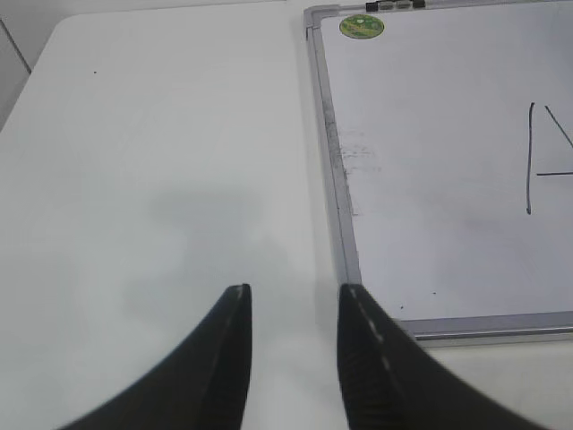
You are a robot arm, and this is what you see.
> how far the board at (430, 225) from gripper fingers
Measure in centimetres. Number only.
27.8
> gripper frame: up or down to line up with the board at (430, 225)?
down
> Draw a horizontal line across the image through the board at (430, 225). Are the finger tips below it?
yes
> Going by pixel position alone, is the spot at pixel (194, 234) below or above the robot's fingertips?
above
